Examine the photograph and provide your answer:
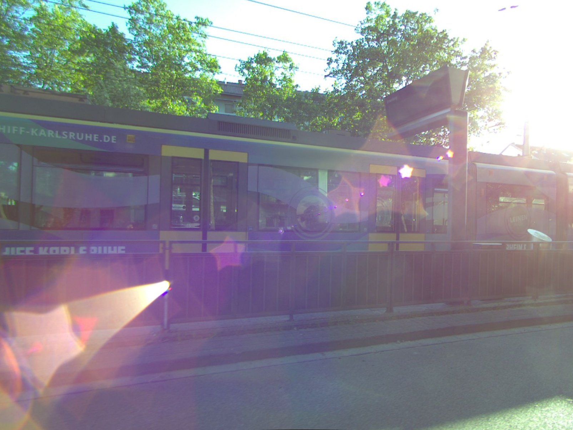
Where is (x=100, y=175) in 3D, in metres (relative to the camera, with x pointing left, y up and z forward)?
(3.06, 0.63, 5.99)

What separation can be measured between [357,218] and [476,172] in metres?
3.60

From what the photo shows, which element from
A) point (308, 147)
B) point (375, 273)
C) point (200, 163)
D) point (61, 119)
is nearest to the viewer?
point (375, 273)

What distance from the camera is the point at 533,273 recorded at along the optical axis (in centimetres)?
563

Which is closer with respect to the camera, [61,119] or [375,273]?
[375,273]

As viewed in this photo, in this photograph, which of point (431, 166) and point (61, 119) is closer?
point (61, 119)

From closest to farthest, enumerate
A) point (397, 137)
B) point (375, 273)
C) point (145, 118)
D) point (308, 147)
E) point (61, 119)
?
point (375, 273), point (61, 119), point (145, 118), point (308, 147), point (397, 137)

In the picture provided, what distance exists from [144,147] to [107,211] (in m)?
1.20

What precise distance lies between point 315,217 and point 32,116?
5008 mm

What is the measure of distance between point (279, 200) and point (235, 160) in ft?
3.63

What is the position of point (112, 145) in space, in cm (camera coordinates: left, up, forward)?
(287, 111, 604)

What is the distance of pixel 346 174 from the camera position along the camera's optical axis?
24.4ft

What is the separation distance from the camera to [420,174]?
8.08 m

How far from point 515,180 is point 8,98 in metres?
11.1

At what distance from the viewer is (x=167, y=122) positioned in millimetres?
6485

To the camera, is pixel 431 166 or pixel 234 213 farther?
pixel 431 166

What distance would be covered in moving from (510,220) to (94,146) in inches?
382

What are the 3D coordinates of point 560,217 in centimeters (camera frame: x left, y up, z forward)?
(-785, -7, 969)

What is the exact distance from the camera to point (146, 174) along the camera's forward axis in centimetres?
622

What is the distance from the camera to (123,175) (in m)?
6.10

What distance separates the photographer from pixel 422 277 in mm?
4944

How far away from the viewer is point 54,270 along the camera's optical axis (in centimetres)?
351

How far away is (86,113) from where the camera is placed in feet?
20.1
